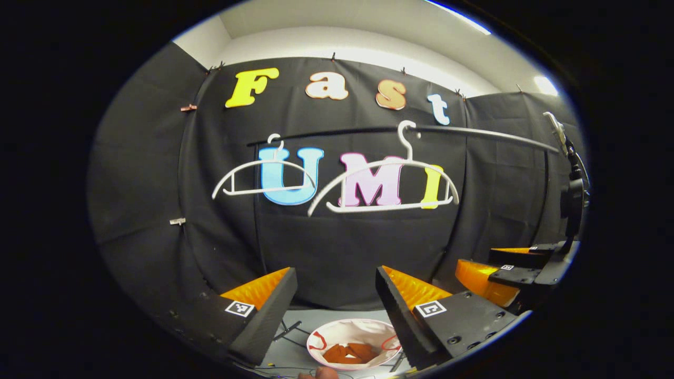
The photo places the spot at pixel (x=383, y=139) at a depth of 31.0 in.
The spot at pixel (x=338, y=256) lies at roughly 33.6 in from the camera.
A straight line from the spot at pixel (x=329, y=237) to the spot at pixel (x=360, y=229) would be 6.5 in long.
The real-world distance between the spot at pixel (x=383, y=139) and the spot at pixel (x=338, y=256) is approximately 29.1 in.
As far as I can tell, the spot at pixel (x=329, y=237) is 32.9 in from the camera.
